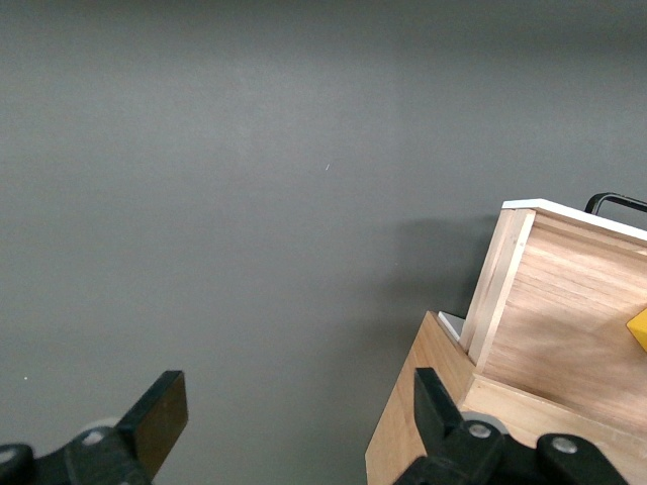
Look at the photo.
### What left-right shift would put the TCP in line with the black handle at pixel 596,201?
right by 0.309 m

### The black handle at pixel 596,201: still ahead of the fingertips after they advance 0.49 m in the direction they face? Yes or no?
no

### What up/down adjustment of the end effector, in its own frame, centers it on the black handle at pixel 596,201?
up by 0.089 m

